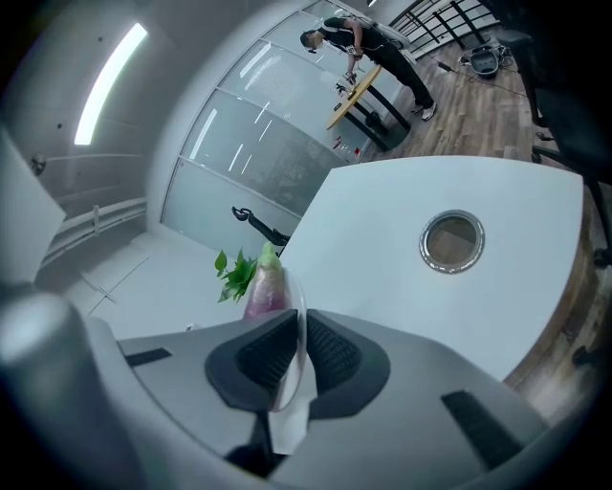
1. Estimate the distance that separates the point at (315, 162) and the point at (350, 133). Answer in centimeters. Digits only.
71.3
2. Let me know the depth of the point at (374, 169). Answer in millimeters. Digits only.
280
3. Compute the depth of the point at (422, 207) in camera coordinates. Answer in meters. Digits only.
0.152
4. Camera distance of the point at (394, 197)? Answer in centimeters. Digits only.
20.2
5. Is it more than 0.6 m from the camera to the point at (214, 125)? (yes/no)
Yes
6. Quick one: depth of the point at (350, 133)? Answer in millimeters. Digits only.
1801
